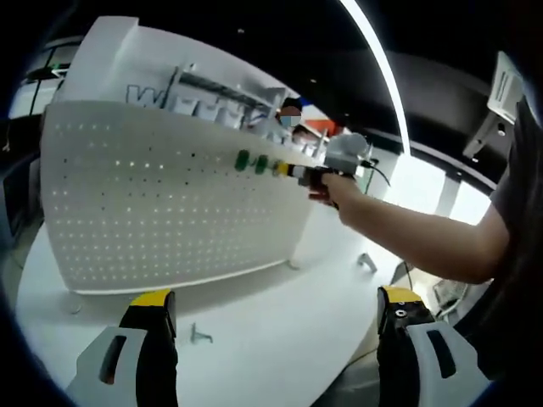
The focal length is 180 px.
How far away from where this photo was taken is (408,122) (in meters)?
2.817

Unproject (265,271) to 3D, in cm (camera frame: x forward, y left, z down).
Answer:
(54.6, 2.8, 20.4)

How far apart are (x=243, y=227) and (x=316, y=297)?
0.308 m

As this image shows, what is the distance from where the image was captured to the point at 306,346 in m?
0.308

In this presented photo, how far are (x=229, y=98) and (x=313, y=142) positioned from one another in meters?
2.110

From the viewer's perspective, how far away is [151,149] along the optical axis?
22.3cm

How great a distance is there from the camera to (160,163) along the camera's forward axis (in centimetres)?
24.3

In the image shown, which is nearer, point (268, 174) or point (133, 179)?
point (133, 179)

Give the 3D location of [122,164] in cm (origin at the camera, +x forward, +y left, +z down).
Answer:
(19.8, 23.1, -6.4)

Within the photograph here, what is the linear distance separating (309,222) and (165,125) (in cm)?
104.3

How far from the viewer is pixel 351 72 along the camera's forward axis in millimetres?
2110

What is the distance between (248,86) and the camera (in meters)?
2.549

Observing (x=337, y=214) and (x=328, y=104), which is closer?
(x=337, y=214)

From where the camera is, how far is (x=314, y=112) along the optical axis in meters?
3.818

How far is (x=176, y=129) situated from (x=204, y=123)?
4.9 centimetres

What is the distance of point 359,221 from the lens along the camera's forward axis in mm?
239

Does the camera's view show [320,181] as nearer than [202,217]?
Yes

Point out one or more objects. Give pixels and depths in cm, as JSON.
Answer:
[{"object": "plate", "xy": [152, 213], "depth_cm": 26.4}, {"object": "white round table", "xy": [281, 340], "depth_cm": 31.2}]
